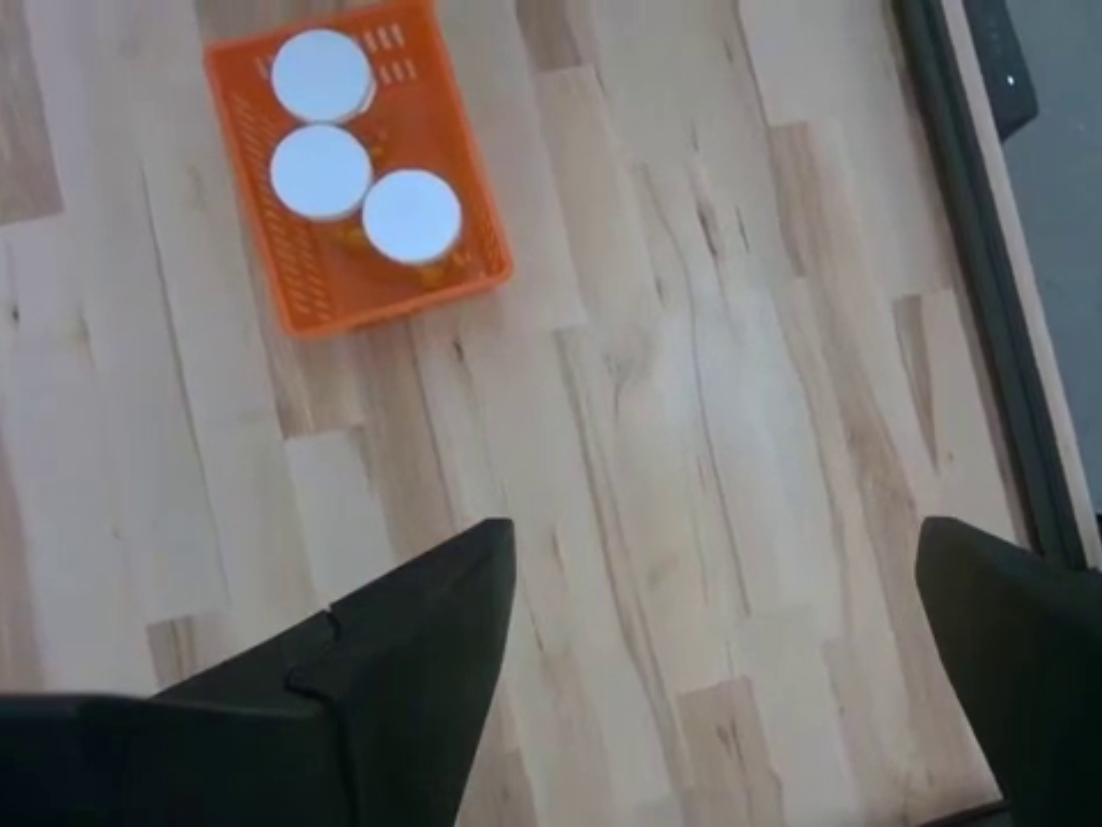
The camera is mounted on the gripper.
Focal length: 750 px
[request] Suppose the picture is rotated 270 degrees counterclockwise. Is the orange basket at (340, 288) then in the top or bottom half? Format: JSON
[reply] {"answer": "top"}
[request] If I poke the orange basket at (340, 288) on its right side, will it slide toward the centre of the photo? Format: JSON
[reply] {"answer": "no"}
